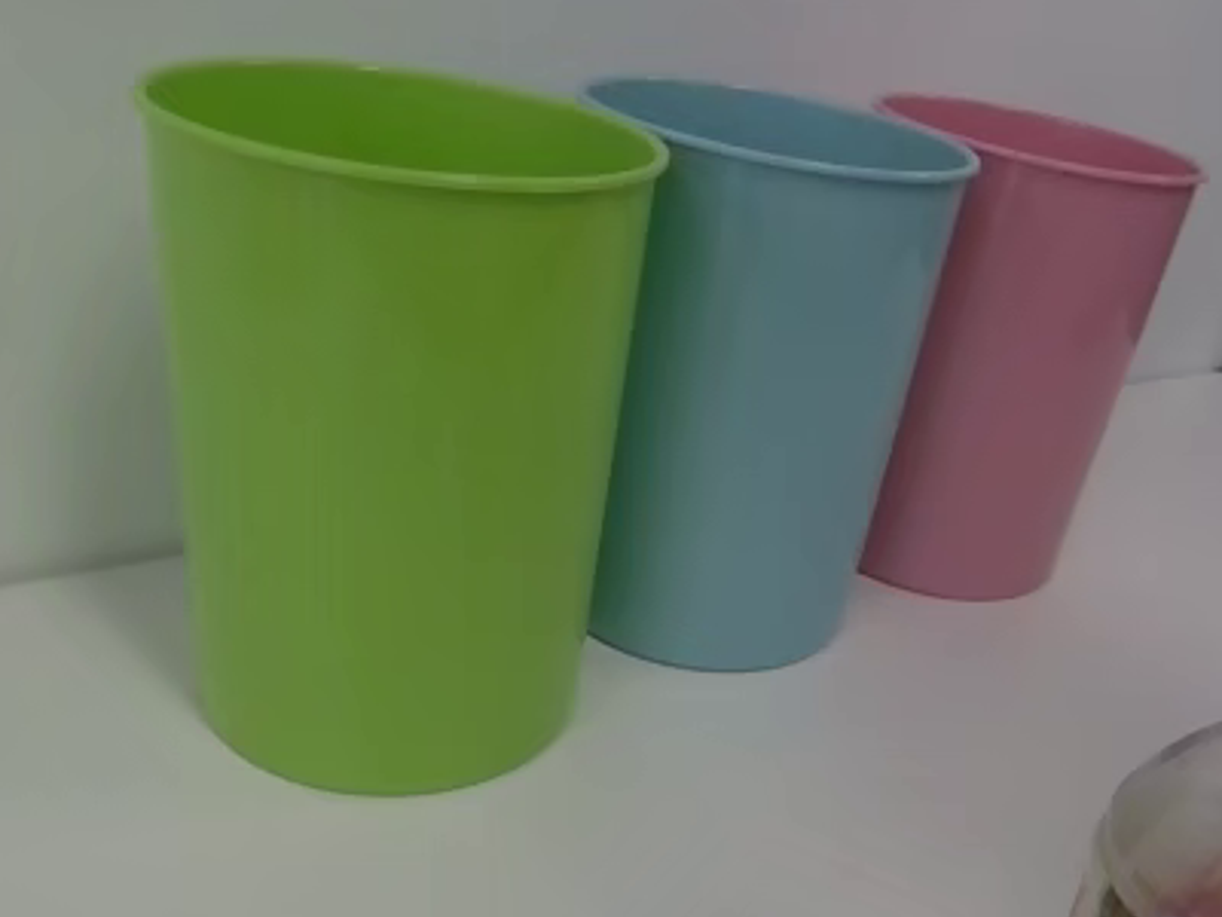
Query: I'd like to know the width of the green bin seen at (398, 374). Reply in plain English.
Result: Measured across, the green bin seen at (398, 374) comes to 14.4 centimetres.
Query: depth from camera for the green bin seen at (398, 374)
Reply in plain English.
Result: The range from the camera to the green bin seen at (398, 374) is 35.3 centimetres.
Query: What's the biggest dimension of the green bin seen at (398, 374)? Reply in plain English.
Result: Measured along its longest side, the green bin seen at (398, 374) is about 26.5 centimetres.
Query: how far is it the green bin seen at (398, 374) to the blue bin seen at (783, 301)
Reply in plain English.
Result: The Euclidean distance from the green bin seen at (398, 374) to the blue bin seen at (783, 301) measures 15.9 centimetres.
